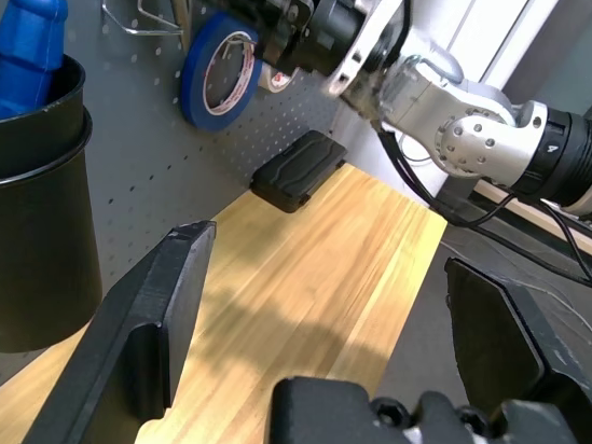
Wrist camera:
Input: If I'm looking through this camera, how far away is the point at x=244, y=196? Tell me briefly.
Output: The point at x=244, y=196 sits about 0.636 meters away.
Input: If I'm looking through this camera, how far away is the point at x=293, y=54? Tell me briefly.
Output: The point at x=293, y=54 sits about 0.271 meters away.
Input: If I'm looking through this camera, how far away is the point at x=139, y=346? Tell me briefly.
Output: The point at x=139, y=346 sits about 0.080 meters away.
